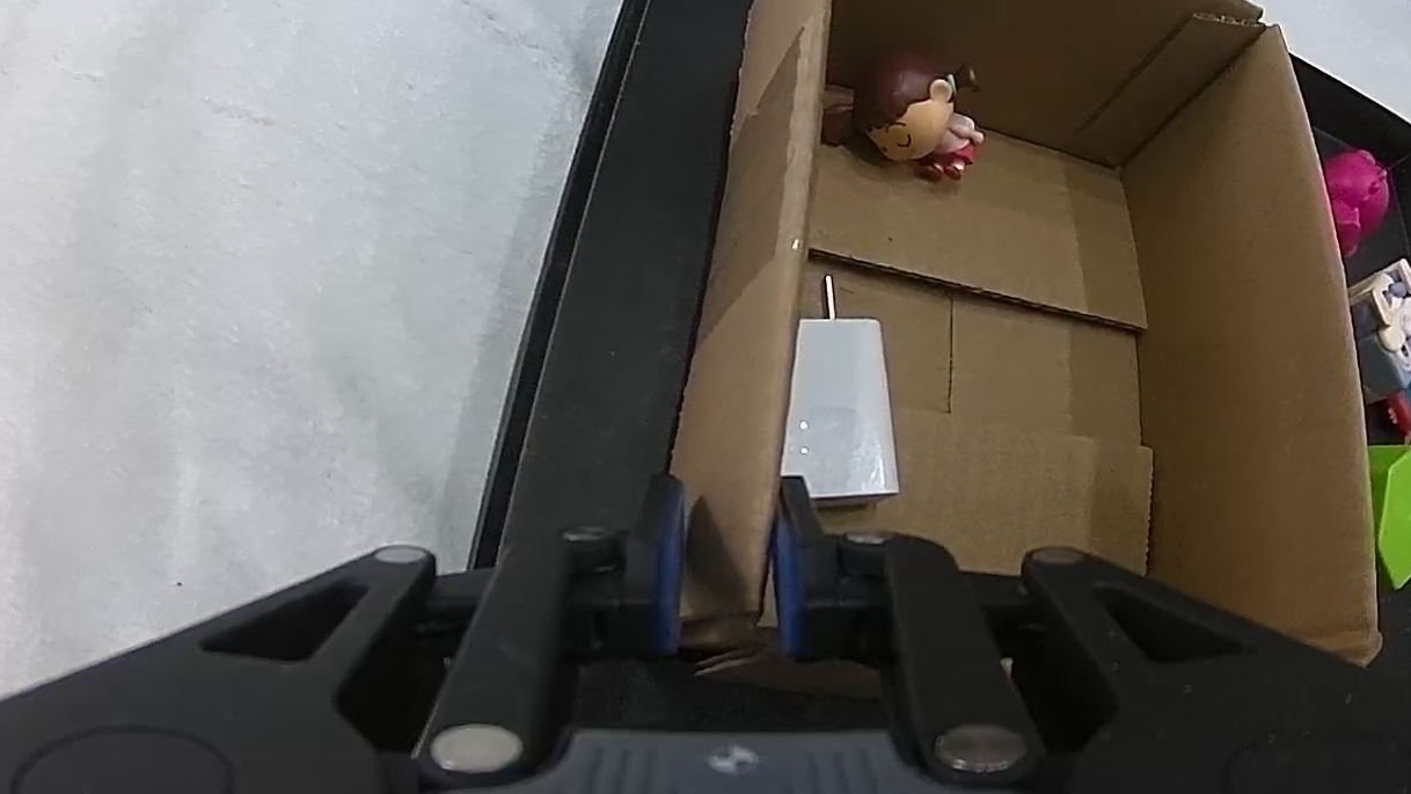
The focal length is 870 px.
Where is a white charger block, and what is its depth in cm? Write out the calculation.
Location: (840, 429)
Edge pixels: (831, 319), (842, 504)
Size in pixels = sqrt((842 - 831)^2 + (504 - 319)^2) = 185 px
True size: about 4.5 cm
Depth = focal length * true size / size in pixels = 870 * 4.5 / 185 = 21.2 cm
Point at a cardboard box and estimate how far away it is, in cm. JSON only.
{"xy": [1123, 366], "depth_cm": 25.6}
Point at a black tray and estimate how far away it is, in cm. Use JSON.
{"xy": [589, 419], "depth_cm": 22.2}
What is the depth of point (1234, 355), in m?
0.21
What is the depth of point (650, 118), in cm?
26.5
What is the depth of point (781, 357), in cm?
14.2
